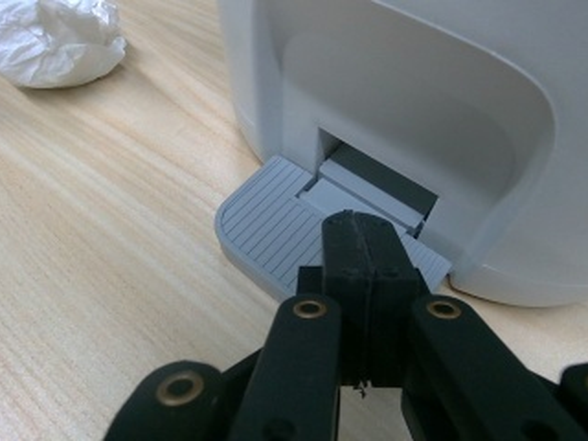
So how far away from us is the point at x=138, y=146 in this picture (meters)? It's 0.159 meters away.
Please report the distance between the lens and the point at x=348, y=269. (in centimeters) Looks like 7.6 centimeters.
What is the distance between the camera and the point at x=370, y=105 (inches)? Roughly 3.6 inches.
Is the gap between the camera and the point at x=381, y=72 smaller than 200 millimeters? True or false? True
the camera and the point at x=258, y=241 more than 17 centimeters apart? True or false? False
